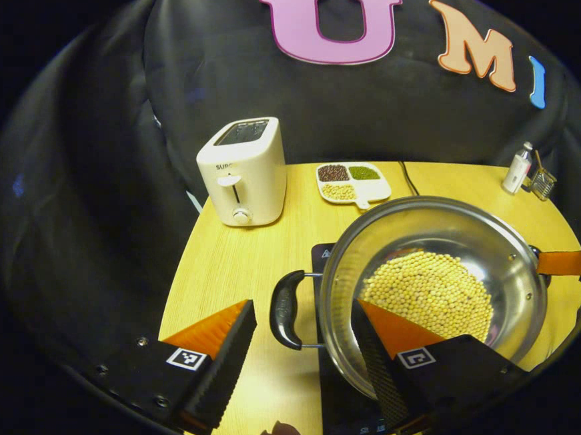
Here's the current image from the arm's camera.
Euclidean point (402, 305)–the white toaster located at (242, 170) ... 0.281 m
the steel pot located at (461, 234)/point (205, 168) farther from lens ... point (205, 168)
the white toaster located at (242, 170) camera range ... 0.287 m
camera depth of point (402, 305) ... 0.192 m
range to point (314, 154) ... 0.524 m
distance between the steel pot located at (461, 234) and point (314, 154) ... 0.410 m
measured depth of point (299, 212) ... 0.400 m
